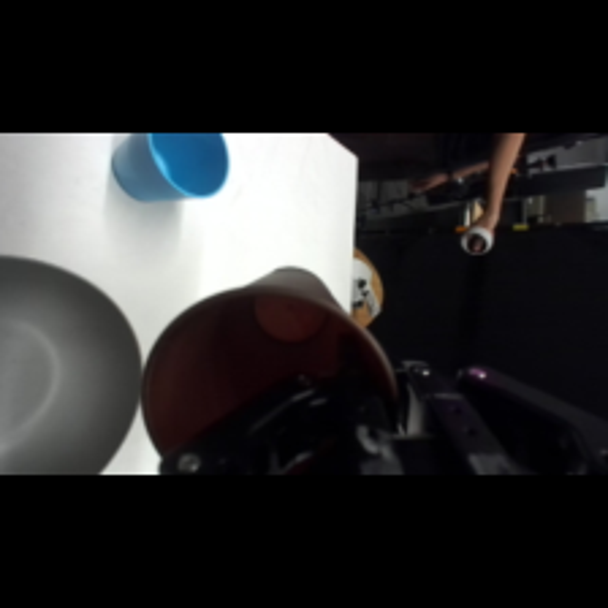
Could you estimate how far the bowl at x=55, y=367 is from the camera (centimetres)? 26.4cm
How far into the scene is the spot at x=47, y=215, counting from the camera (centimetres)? 26.4cm
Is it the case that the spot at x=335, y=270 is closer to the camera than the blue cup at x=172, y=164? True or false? false
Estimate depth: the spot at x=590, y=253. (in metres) 1.415m
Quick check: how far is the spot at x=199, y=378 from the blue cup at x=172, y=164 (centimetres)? 27.7cm
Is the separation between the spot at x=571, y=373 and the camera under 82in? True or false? true
